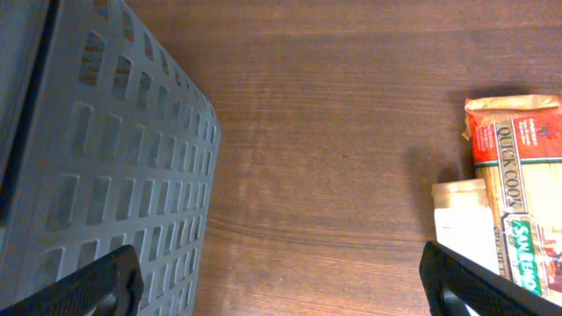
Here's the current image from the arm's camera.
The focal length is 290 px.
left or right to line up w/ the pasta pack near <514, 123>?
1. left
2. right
2
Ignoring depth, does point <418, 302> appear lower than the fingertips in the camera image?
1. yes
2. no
1
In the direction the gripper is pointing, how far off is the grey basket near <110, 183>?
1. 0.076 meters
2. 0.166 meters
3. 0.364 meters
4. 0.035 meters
1
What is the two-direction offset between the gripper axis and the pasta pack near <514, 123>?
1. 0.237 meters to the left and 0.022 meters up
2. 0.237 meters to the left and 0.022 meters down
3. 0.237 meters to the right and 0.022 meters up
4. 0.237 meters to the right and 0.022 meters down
4
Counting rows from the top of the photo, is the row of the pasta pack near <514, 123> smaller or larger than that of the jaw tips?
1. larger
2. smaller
2
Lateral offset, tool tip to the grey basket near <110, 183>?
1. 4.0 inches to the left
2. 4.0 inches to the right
1
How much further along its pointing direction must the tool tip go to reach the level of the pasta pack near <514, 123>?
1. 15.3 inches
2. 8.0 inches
2
